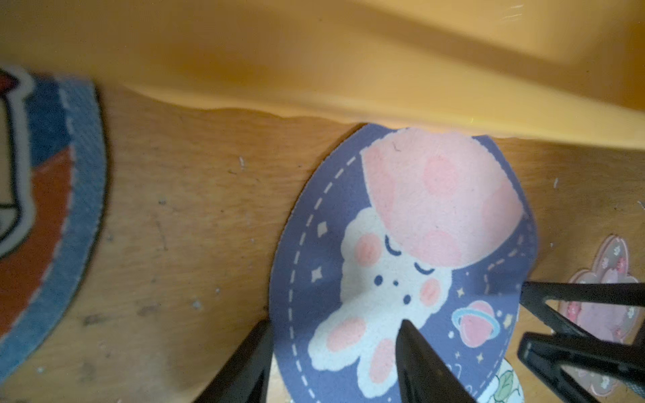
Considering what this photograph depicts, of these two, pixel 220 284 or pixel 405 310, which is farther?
pixel 405 310

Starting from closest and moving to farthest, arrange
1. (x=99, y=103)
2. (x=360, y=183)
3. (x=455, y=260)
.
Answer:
(x=99, y=103)
(x=360, y=183)
(x=455, y=260)

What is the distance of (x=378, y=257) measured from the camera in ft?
0.37

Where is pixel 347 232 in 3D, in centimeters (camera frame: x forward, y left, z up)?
(10.5, -1.0, -1.4)

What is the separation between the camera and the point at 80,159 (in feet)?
0.22

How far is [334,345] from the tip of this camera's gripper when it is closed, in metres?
0.02

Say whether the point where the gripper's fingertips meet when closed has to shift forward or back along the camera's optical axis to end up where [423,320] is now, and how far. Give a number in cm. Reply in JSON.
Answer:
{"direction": "forward", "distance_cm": 3.4}

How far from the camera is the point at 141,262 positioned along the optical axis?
0.252 ft

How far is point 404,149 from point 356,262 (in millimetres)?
57

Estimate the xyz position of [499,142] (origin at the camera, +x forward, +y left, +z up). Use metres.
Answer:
(0.136, -0.105, 0.033)

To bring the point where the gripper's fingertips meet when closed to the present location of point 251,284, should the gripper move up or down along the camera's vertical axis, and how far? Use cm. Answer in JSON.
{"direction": "up", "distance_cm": 1.9}

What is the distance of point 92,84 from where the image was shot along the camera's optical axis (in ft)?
0.22

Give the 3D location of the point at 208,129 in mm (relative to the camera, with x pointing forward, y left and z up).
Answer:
(80, 41, 24)

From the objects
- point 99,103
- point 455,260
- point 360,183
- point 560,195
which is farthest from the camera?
point 560,195

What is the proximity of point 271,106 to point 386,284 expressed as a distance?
0.10 meters

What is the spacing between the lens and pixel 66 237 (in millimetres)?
68

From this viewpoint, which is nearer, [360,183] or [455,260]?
[360,183]

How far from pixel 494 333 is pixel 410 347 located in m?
0.12

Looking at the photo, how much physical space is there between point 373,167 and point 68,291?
116 mm

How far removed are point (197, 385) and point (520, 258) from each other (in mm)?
203

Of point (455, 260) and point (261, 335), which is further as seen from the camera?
point (455, 260)

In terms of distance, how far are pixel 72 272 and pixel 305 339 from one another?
0.09 metres

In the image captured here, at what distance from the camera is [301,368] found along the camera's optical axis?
4.06 inches

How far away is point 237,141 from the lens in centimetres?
8.4

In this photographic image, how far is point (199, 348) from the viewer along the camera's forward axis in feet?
0.28

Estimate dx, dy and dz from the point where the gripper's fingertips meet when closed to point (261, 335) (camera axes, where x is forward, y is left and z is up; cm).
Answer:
(-1.3, 2.4, 0.5)

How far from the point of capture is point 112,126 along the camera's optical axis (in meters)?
0.07
